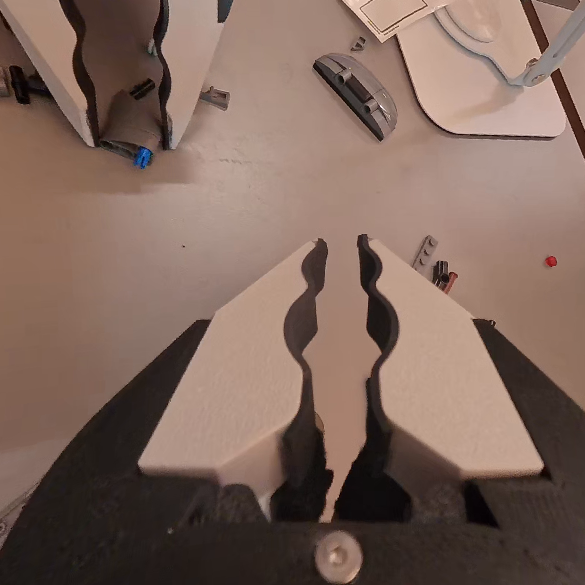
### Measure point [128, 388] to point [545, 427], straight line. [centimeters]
~7.7 centimeters

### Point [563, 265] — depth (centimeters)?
~28.3 centimeters

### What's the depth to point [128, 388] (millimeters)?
~82 millimeters

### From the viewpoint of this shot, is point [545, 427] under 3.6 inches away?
yes

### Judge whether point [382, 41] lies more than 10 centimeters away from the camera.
yes

